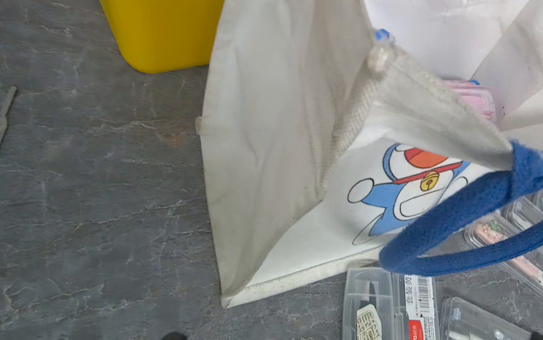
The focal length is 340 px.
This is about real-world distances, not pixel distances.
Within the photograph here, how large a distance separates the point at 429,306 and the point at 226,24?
26.3 centimetres

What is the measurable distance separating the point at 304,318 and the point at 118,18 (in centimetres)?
25.1

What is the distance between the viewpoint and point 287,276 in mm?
277

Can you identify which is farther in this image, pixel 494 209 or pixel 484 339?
pixel 484 339

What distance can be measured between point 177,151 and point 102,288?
0.339ft

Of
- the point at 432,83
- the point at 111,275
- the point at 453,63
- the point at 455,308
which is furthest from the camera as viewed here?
the point at 453,63

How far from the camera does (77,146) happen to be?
11.50 inches

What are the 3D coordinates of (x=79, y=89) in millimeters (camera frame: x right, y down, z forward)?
(-143, -60, 309)

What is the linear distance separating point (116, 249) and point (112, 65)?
14.5cm

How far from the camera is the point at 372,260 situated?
0.969 ft

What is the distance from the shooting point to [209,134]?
0.292 m

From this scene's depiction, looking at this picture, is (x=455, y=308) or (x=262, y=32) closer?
(x=262, y=32)

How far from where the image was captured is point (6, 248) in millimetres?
260

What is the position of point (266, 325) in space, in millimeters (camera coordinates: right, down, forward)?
(0, 109, 267)

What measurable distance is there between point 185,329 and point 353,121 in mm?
219

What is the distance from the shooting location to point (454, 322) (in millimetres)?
286

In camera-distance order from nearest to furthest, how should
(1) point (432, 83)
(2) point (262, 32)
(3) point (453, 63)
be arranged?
(1) point (432, 83) → (2) point (262, 32) → (3) point (453, 63)

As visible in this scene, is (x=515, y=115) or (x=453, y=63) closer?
(x=515, y=115)

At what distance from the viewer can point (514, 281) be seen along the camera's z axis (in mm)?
316

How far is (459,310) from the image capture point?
288 millimetres

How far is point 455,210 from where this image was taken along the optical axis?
124mm

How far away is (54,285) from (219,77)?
0.526ft

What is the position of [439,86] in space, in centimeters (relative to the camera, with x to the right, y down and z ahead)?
(4.3, -2.0, 7.9)
